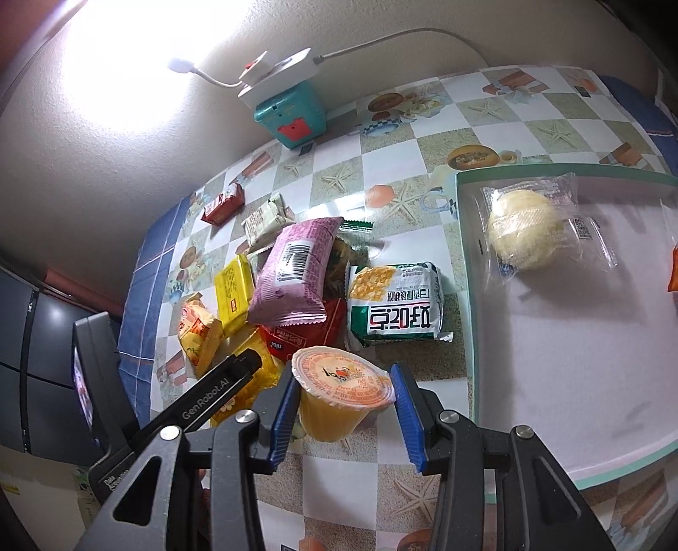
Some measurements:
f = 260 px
Q: At what distance from the camera does the tray near column 475, row 339 appear? (Unit: meters) Use a full sentence.
A: The range from the camera to the tray near column 475, row 339 is 0.14 meters.
Q: Which is nearer to us in this shot, the orange jelly cup near column 339, row 392 or the point at column 205, row 204? Use a full sentence.
A: Between the orange jelly cup near column 339, row 392 and the point at column 205, row 204, the lens is nearest to the orange jelly cup near column 339, row 392.
Q: What is the depth value of the point at column 288, row 122? (Unit: meters) Use a full sentence.
A: The estimated depth of the point at column 288, row 122 from the camera is 0.29 meters.
Q: What distance separates the point at column 280, row 198 from the camera? (Unit: meters) Use a full sentence.
A: Along the camera's viewing axis, the point at column 280, row 198 is 0.30 meters out.
Q: I'd like the distance from the camera to the point at column 427, row 433. (Unit: meters) Use a full sentence.
A: Measured from the camera, the point at column 427, row 433 is 0.07 meters away.
Q: Compared with the point at column 399, row 465, is the point at column 352, row 107 closer to the camera? Yes or no?
A: No.
Q: How far away does the point at column 241, row 326 sit from the point where this was shot? (Unit: meters) Use a full sentence.
A: From where the picture was taken, the point at column 241, row 326 is about 0.25 meters away.
